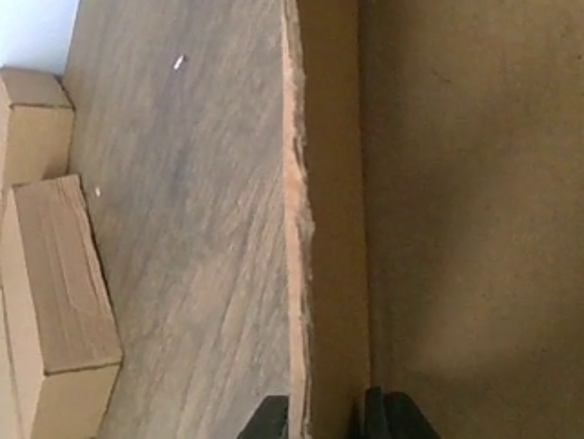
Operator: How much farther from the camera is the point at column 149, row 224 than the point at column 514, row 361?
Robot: 13.0 in
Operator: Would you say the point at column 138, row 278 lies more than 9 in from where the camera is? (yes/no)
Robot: yes
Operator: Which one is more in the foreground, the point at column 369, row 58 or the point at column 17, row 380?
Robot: the point at column 369, row 58
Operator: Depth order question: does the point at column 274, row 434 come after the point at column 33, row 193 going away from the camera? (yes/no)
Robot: no
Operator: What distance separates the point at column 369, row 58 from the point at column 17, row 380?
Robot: 19.9 in
